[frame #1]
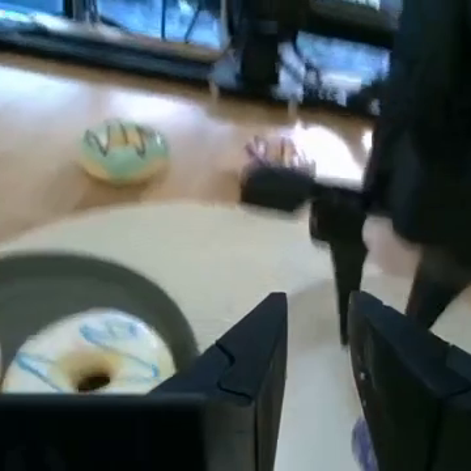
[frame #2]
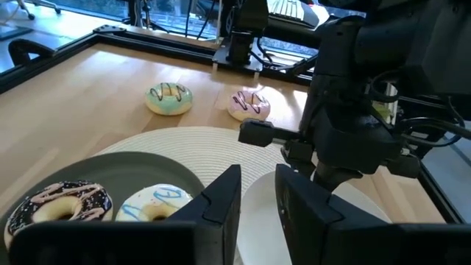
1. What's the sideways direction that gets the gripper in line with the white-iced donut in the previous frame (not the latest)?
Left
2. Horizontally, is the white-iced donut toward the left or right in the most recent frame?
Left
